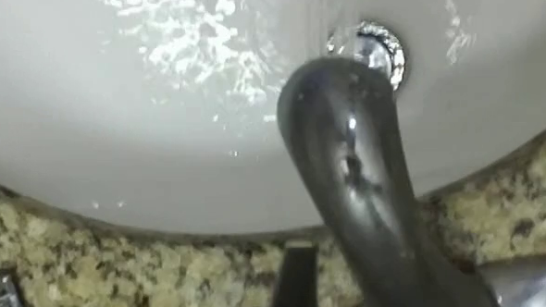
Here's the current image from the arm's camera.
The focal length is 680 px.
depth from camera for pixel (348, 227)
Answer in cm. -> 21.9cm
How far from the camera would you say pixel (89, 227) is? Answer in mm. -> 320mm
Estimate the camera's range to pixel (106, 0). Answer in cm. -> 30.2cm
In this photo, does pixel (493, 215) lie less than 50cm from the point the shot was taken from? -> Yes
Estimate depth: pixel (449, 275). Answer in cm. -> 23.6cm
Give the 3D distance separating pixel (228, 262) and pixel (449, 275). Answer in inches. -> 4.3in
